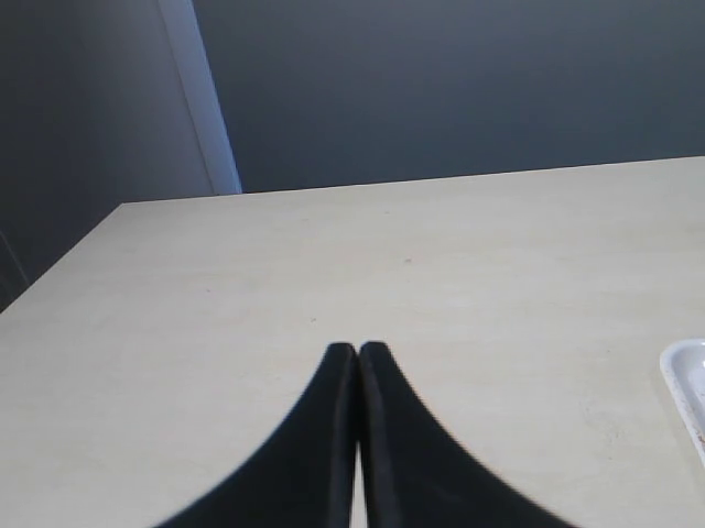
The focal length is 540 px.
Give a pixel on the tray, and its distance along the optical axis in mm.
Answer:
[690,385], 355 mm

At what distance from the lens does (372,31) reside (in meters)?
0.879

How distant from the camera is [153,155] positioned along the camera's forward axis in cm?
102.1

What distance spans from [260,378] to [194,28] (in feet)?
2.263

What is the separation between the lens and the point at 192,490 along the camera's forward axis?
33.7cm

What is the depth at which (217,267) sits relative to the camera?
0.575 m

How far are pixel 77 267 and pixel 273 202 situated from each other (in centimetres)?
23.9

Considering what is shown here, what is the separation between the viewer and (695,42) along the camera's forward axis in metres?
0.844

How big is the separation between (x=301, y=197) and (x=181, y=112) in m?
0.406

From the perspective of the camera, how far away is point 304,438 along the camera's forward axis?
7.9 centimetres

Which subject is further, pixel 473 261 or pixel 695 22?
pixel 695 22

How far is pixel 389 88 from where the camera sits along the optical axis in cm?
92.6

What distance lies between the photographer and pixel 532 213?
1.924 feet

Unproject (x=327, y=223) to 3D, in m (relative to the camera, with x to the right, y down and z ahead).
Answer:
(-0.027, -0.018, 0.631)

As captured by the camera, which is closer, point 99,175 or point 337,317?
point 337,317

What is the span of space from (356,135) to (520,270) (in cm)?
54.5

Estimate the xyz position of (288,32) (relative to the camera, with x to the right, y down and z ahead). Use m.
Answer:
(-0.102, -0.339, 0.890)

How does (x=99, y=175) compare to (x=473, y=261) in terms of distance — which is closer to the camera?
(x=473, y=261)
